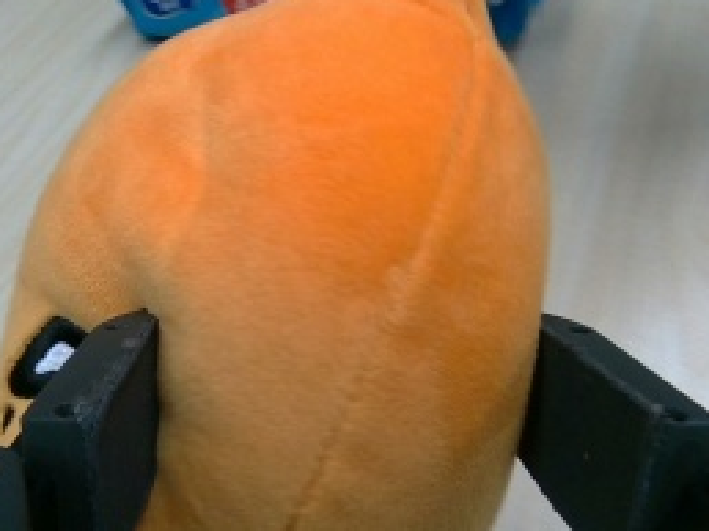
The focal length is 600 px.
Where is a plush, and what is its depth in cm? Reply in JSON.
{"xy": [295, 202], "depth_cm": 7.9}
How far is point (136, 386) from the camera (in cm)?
7.7
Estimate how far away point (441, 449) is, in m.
0.079
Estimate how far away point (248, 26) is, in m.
0.092
